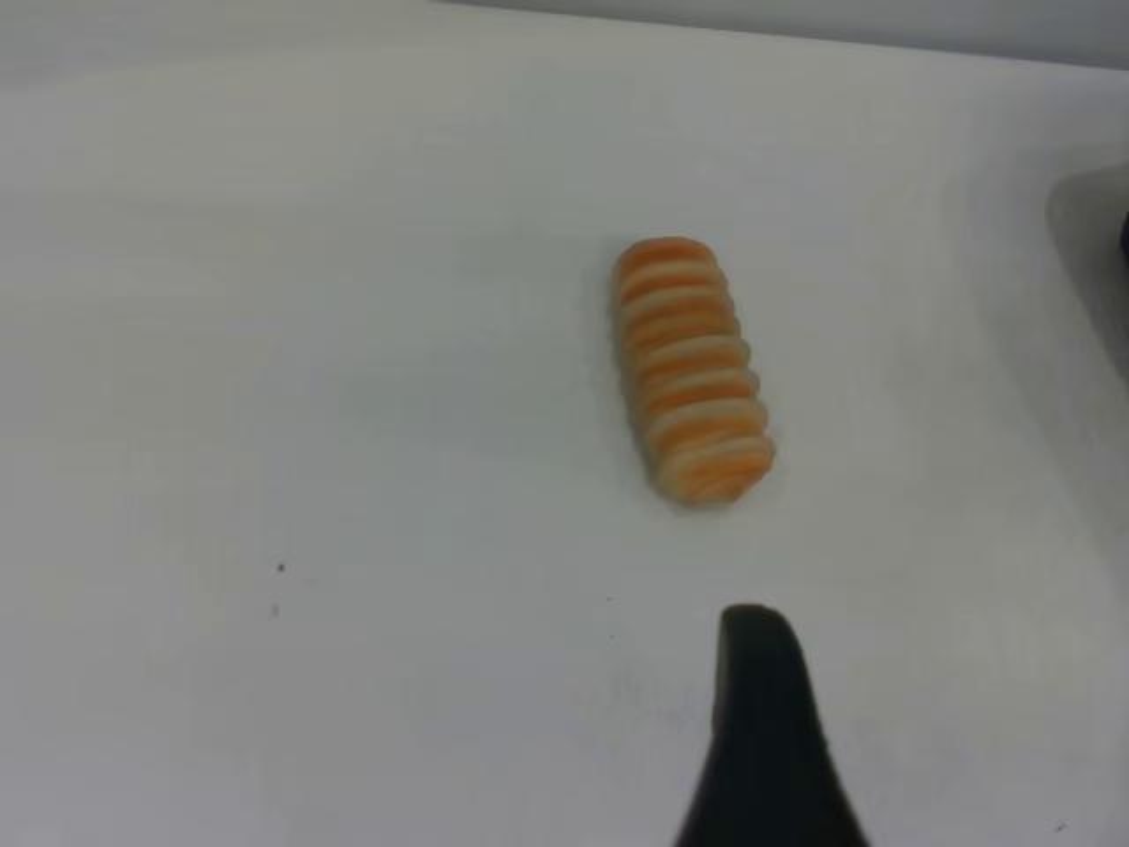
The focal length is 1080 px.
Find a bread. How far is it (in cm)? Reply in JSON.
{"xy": [692, 367], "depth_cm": 52.5}
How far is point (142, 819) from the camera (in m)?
0.45
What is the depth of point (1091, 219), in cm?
64.7
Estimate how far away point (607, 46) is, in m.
0.67
